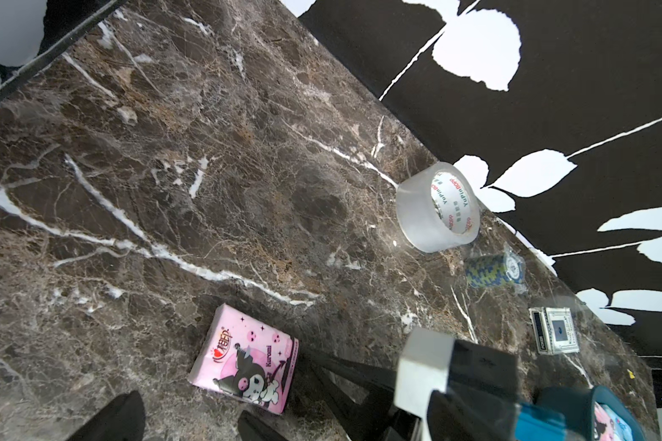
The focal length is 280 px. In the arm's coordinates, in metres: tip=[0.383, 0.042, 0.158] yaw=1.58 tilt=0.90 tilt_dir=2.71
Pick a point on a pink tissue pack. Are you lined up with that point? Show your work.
Pink tissue pack: pixel (245, 361)
Spot straight below the gripper: (211, 376)
Gap right in the picture ≈ 0.023 m
Gap up in the picture ≈ 0.008 m
Picture right, in the arm's axes = (cos(yaw), sin(yaw)) = (cos(1.58), sin(1.58)) = (-0.009, 1.000)
Picture up, in the arm's axes = (-sin(yaw), cos(yaw)) = (-1.000, -0.009)
Move = gap right × picture right + gap up × picture up = 0.023 × (-0.009, 1.000) + 0.008 × (-1.000, -0.009) = (-0.008, 0.023) m
Goal = tip + move = (0.383, 0.042) + (-0.008, 0.023) = (0.375, 0.065) m
Distance to move = √((-0.008)² + 0.023²) = 0.024 m
Lined up (within 0.02 m)? 0.024 ≥ 0.02, so no
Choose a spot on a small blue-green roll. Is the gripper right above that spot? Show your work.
Small blue-green roll: pixel (491, 270)
Spot straight below the gripper: (211, 376)
Gap right in the picture ≈ 0.344 m
Gap up in the picture ≈ 0.102 m
Picture right, in the arm's axes = (cos(yaw), sin(yaw)) = (cos(1.58), sin(1.58)) = (-0.009, 1.000)
Picture up, in the arm's axes = (-sin(yaw), cos(yaw)) = (-1.000, -0.009)
Move = gap right × picture right + gap up × picture up = 0.344 × (-0.009, 1.000) + 0.102 × (-1.000, -0.009) = (-0.105, 0.343) m
Goal = tip + move = (0.383, 0.042) + (-0.105, 0.343) = (0.278, 0.385) m
Distance to move = √((-0.105)² + 0.343²) = 0.359 m
Lined up (within 0.02 m)? 0.359 ≥ 0.02, so no
